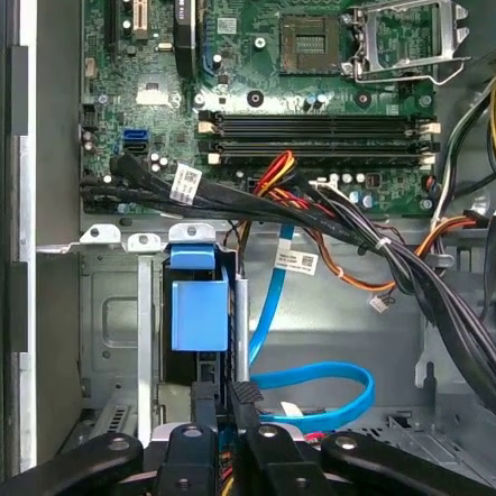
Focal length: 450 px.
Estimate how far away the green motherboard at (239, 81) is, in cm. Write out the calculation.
Physical size ≈ 24.2 cm
Opposite edges: (82, 77), (432, 87)
Size in pixels = √((432 - 82)² + (87 - 77)²) = 350 px
Depth = focal length · physical size / size in pixels = 450 · 24.2 / 350 = 31.1 cm
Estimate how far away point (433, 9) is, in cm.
30.3
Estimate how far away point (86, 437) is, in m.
0.27
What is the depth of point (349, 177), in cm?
29.7
